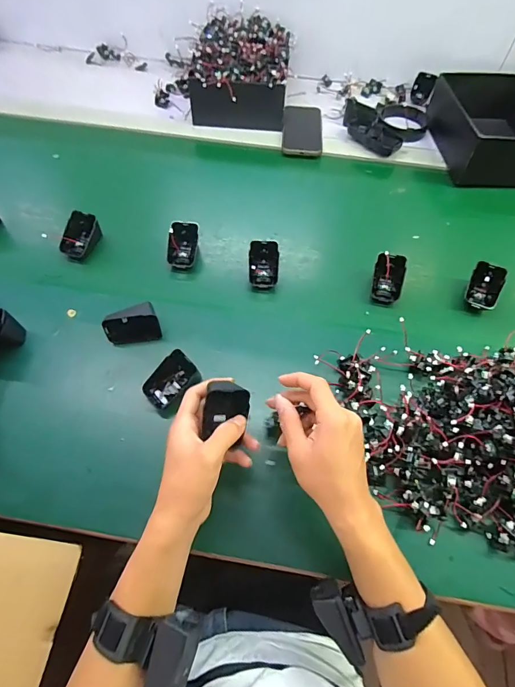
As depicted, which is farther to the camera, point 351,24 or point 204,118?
point 351,24

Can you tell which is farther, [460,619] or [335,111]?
[460,619]

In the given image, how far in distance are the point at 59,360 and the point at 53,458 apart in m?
0.128

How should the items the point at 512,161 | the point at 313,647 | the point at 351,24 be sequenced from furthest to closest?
the point at 351,24, the point at 512,161, the point at 313,647

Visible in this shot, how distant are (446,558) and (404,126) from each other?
755 mm

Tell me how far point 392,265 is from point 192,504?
417mm

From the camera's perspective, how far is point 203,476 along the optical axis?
0.334 metres

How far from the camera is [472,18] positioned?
773mm

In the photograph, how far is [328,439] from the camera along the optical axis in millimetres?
343

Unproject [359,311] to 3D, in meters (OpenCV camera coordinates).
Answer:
(0.147, -0.046, 0.557)

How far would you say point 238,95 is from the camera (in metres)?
0.700

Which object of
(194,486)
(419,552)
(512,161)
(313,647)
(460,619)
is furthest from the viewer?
(460,619)

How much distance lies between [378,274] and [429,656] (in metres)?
0.434

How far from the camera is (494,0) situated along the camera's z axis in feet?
2.463

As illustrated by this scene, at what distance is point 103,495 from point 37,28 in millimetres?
1064

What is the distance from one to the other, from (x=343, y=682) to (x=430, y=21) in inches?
43.84

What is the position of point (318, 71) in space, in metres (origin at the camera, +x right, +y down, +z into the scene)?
(0.139, -0.608, 0.880)

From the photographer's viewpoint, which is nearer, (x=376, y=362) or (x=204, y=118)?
(x=376, y=362)

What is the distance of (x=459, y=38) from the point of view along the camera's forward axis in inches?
31.44

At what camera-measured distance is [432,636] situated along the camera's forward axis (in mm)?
316

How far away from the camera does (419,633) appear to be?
12.50 inches

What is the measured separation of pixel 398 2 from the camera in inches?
30.53

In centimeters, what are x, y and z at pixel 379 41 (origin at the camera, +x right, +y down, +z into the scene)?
(25.8, -63.3, 82.5)
